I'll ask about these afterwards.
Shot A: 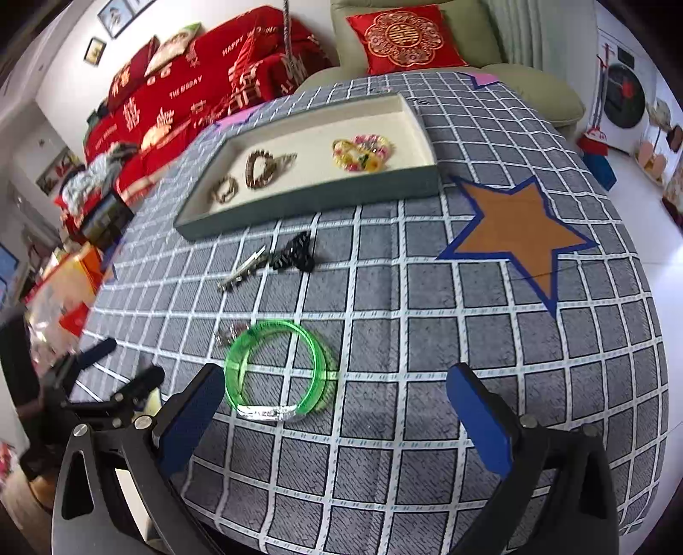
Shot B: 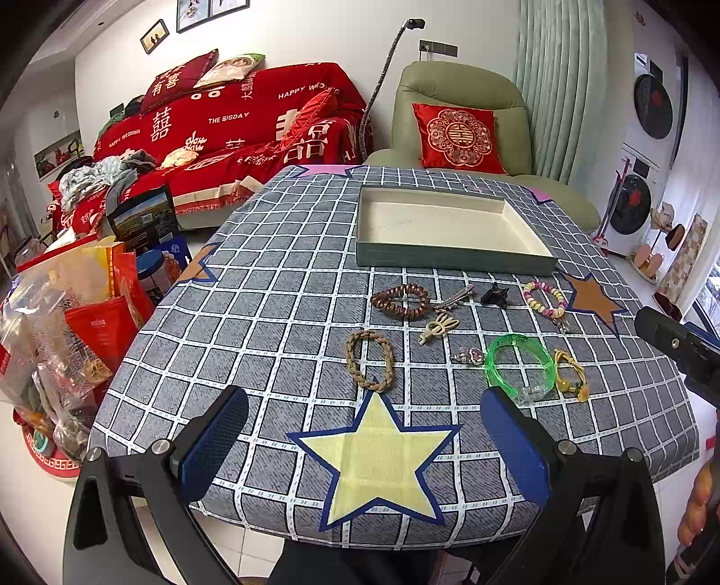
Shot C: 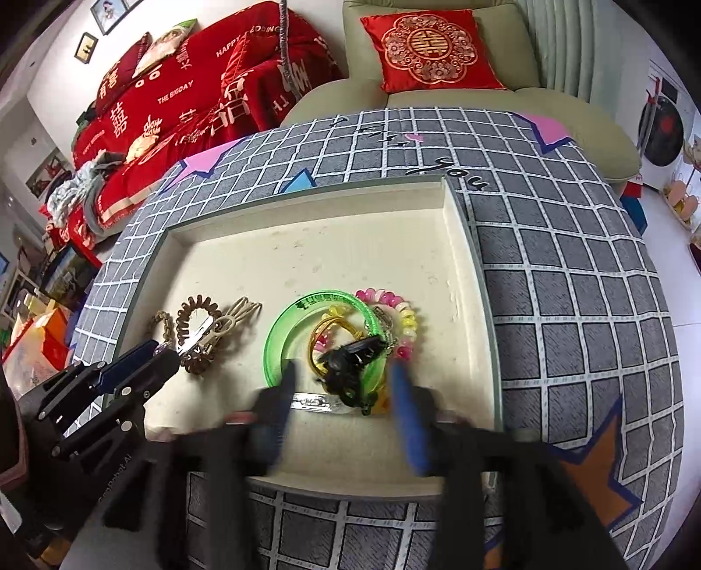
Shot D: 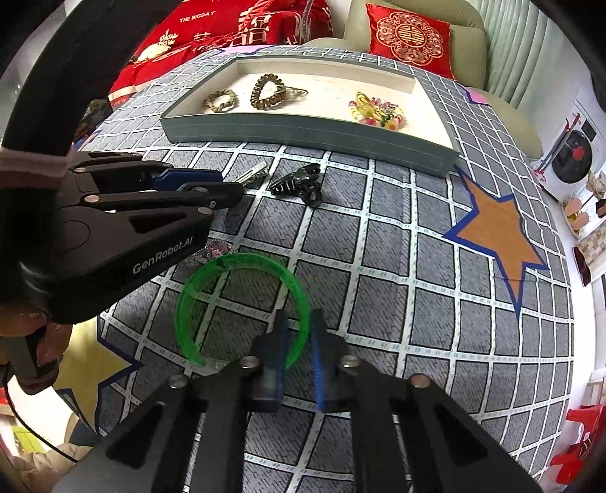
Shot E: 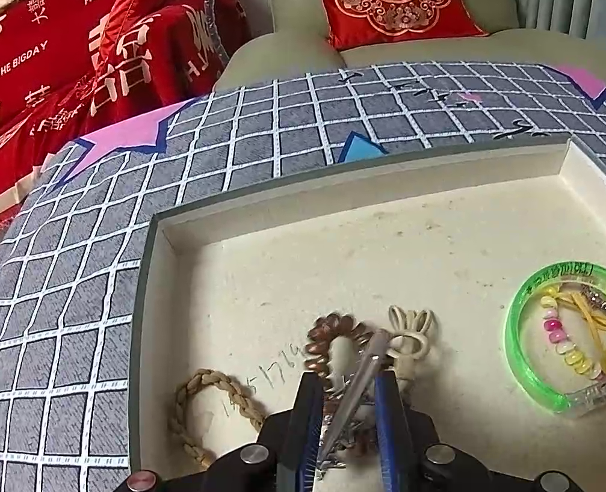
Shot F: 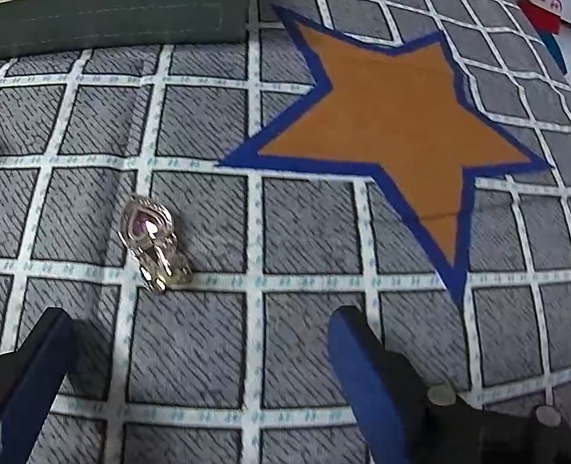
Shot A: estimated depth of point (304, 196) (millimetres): 223
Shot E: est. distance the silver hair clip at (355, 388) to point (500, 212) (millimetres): 153
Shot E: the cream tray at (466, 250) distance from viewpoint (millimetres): 192
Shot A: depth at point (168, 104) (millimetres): 1206
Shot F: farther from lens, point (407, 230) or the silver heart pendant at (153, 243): point (407, 230)
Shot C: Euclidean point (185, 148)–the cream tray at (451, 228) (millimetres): 1073
